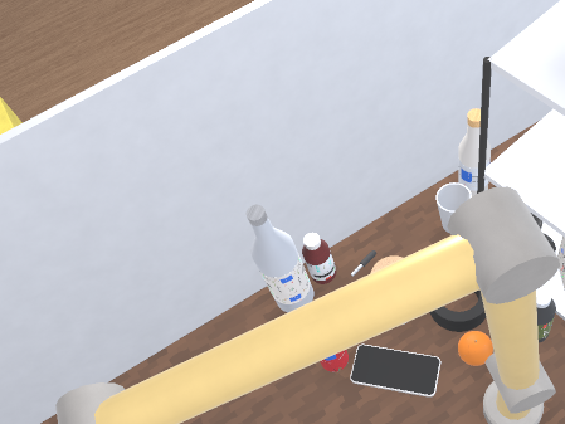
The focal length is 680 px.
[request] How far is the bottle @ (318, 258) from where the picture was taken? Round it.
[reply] about 1.3 metres
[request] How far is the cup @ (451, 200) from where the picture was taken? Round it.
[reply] about 1.3 metres
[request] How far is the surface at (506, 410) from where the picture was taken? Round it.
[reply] about 1.1 metres
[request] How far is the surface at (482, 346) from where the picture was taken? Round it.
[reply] about 1.1 metres
